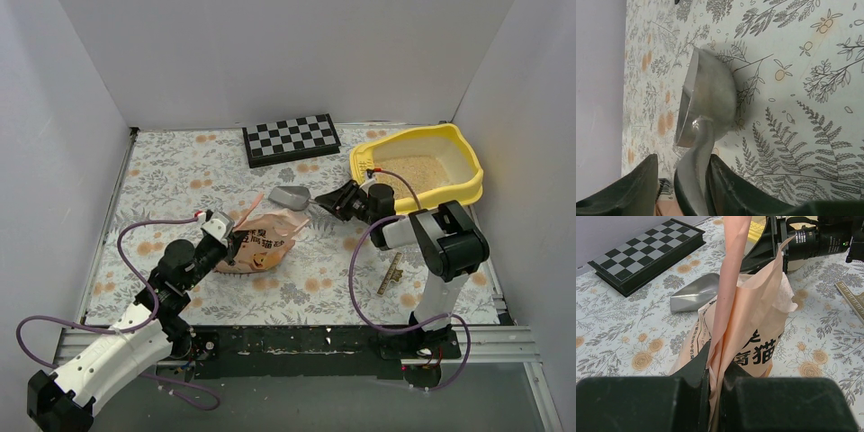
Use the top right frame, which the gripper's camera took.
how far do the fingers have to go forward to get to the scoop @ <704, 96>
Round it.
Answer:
2 in
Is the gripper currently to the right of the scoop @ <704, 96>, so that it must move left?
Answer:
no
